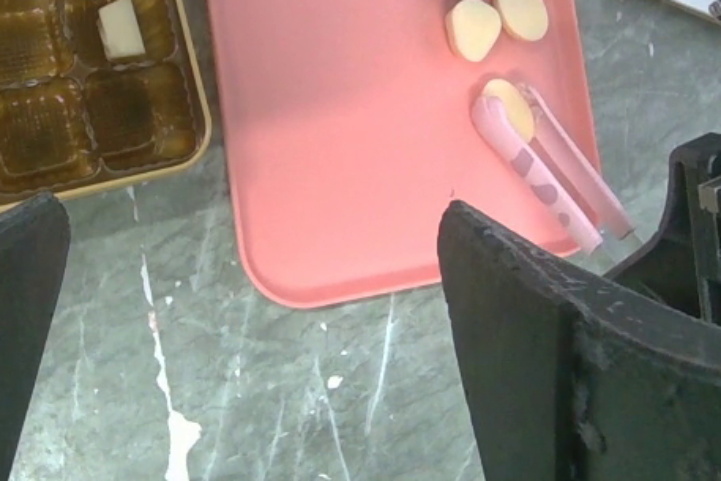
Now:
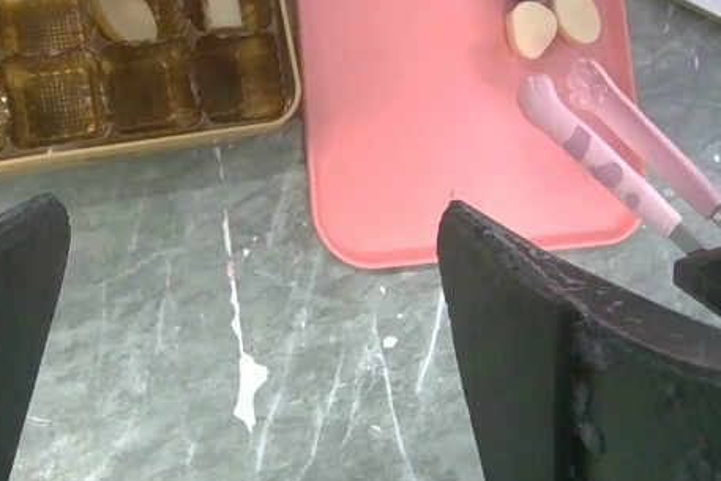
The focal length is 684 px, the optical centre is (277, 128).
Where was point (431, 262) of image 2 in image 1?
[377, 293]
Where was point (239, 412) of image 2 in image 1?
[171, 475]
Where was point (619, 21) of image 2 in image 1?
[567, 14]
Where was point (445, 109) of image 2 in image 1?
[383, 123]
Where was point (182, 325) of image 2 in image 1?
[101, 387]
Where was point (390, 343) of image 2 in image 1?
[334, 383]
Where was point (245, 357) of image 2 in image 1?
[174, 415]
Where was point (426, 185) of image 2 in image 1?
[367, 208]
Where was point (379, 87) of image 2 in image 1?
[309, 104]
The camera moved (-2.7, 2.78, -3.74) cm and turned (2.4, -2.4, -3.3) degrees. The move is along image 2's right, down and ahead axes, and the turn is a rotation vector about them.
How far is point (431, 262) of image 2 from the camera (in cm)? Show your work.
Match in image 1: (377, 293)
Lens distortion: small
Corrected for the turn = (377, 293) rotated by (-2.4, 2.4, 3.3) degrees = (397, 331)
Parallax in y = 331 - 262 = 69 px
Pixels from centre = 331 - 128 = 203 px
Depth = (focal length × move down - pixels from centre × move ahead) / parallax = (684 × 2.78 - 203 × (-3.74)) / 69 = (1901.52 - (-759.22)) / 69 = 2660.74 / 69 = 38.6 cm
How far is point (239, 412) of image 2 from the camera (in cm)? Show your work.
Match in image 1: (171, 475)
Lens distortion: small
Corrected for the turn = (171, 475) rotated by (-2.4, 2.4, 3.3) degrees = (177, 503)
Parallax in y = 503 - 412 = 91 px
Pixels from centre = 503 - 128 = 375 px
Depth = (focal length × move down - pixels from centre × move ahead) / parallax = (684 × 2.78 - 375 × (-3.74)) / 91 = (1901.52 - (-1402.5)) / 91 = 3304.02 / 91 = 36.3 cm
